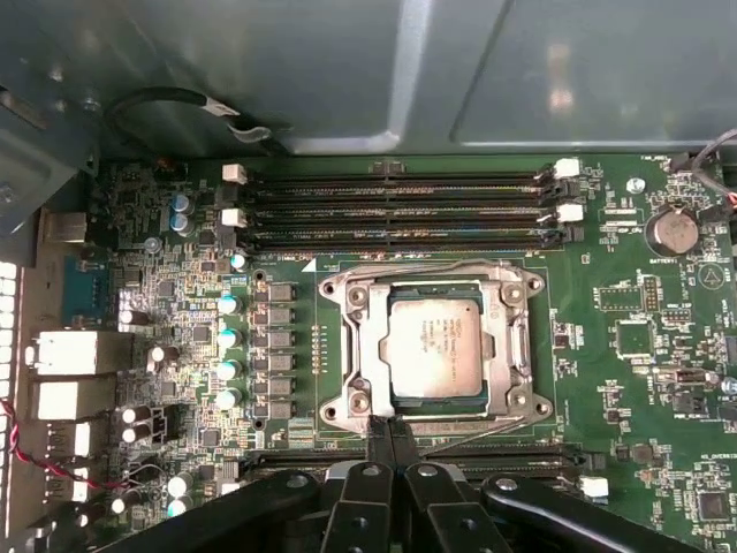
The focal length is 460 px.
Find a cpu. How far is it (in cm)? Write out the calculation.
Pixel: (437, 347)
Edge pixels: (430, 298), (432, 399)
Size in the image = √((432 - 430)² + (399 - 298)²) = 101 px
Actual size ≈ 4.4 cm
Distance from the camera = focal length × actual size / size in the image = 460 × 4.4 / 101 = 20.0 cm
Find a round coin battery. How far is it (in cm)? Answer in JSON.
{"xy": [670, 230], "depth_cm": 21.1}
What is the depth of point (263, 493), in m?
0.098
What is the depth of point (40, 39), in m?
0.135
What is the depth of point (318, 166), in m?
0.221
